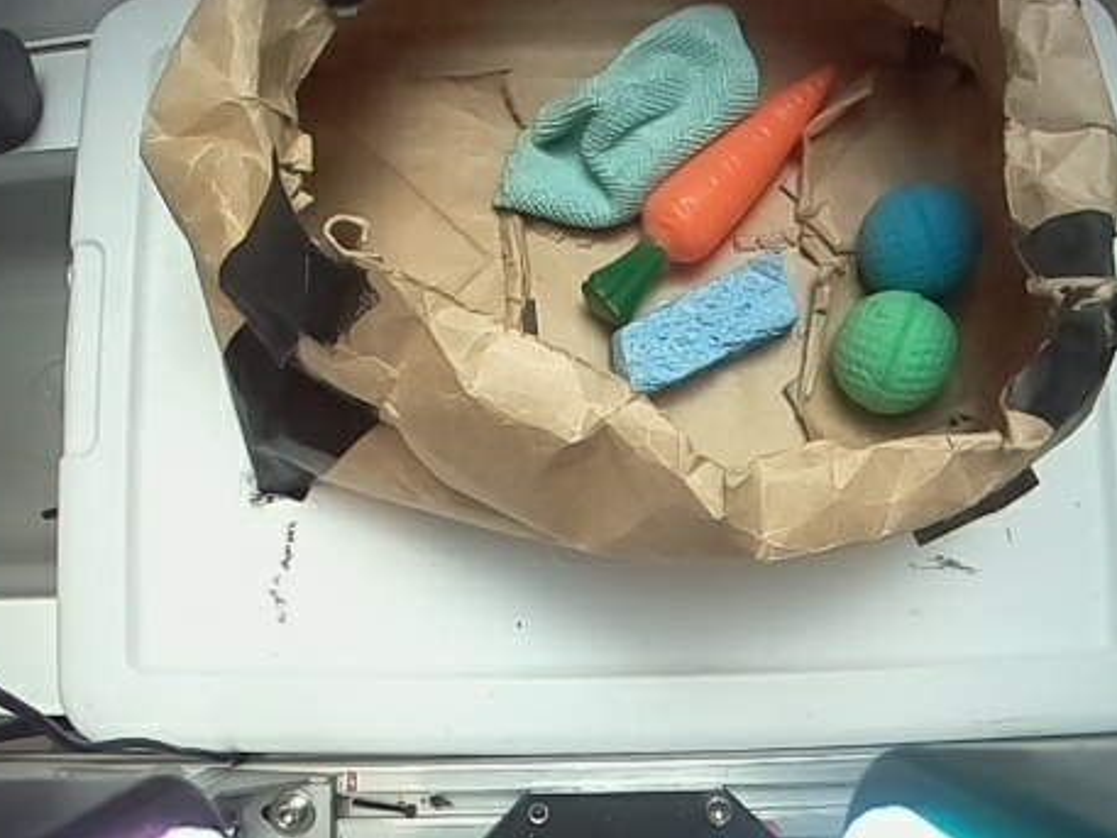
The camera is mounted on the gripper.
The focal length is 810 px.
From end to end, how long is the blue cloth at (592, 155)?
3.8 in
